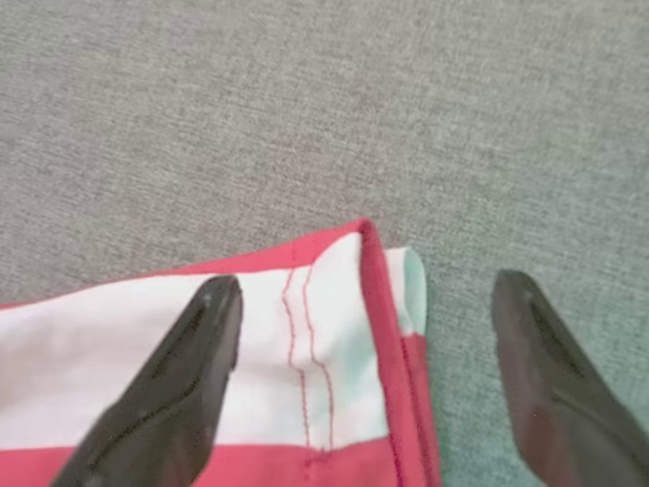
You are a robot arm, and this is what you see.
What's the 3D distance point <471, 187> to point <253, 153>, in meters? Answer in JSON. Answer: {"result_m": 0.062}
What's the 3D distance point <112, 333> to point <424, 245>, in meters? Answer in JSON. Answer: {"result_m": 0.081}
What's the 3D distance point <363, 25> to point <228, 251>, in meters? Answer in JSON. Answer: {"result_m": 0.072}
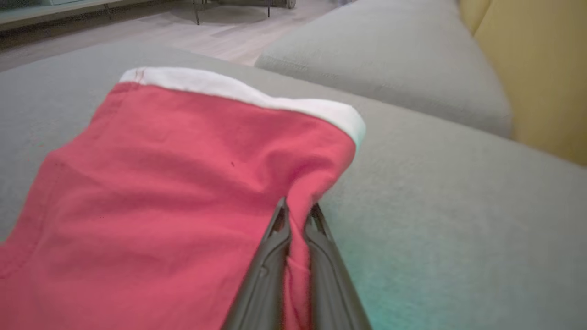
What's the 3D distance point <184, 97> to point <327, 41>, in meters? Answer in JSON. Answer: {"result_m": 0.551}
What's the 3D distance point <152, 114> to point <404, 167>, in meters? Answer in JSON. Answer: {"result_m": 0.205}
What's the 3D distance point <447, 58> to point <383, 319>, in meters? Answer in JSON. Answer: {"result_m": 0.722}
